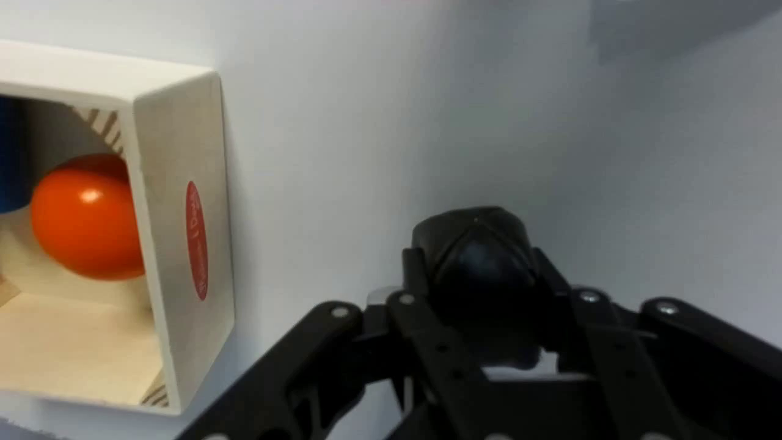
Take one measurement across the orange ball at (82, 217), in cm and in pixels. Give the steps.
True span ≈ 4.7 cm
Edges: (73, 158), (93, 279)
Span in pixels = √((93 − 73)² + (279 − 158)²) = 123 px
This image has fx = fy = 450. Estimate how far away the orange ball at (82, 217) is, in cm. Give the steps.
Depth = focal length × true span ÷ span in pixels = 450 × 4.7 ÷ 123 = 17.2 cm
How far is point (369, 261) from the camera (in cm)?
22.2
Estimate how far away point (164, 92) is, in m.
0.145
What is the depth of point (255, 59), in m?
0.181
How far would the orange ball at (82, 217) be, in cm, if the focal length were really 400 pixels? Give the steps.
Depth = focal length × true span ÷ span in pixels = 400 × 4.7 ÷ 123 = 15.3 cm
